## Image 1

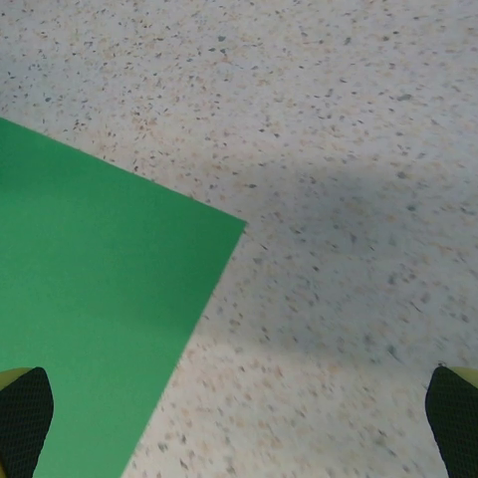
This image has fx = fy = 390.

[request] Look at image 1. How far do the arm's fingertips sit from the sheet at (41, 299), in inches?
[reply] 5.8 inches
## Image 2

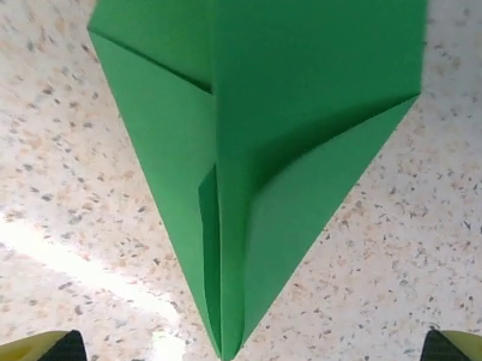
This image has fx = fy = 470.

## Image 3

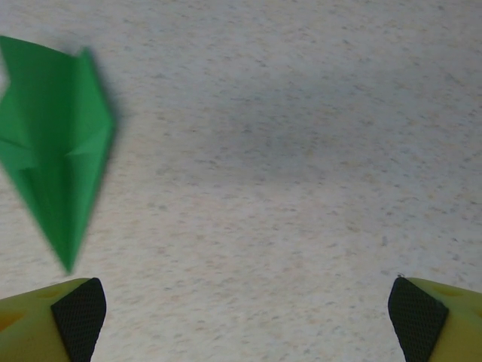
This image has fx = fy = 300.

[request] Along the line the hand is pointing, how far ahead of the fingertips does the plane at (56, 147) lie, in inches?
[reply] 6.8 inches
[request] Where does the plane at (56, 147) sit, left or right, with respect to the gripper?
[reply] left
